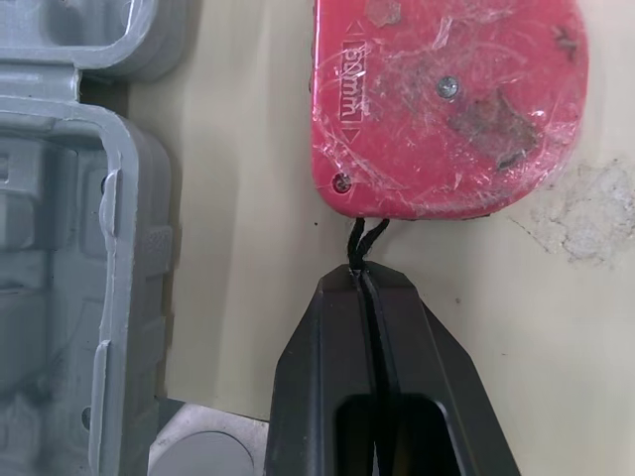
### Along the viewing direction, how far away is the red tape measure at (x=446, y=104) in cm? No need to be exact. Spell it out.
Eight centimetres.

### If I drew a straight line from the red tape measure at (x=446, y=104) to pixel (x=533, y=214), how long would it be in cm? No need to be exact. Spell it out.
Four centimetres.

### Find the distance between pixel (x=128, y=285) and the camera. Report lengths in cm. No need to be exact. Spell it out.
Nine centimetres.

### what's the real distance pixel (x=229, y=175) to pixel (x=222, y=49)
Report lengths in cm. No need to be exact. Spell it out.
Three centimetres.

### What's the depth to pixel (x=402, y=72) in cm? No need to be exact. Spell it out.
Eight centimetres.

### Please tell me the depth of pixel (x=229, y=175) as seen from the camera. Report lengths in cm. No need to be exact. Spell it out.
Ten centimetres.

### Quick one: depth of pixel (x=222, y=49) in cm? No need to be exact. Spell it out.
Ten centimetres.

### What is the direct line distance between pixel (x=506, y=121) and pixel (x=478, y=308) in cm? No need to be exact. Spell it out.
Five centimetres.

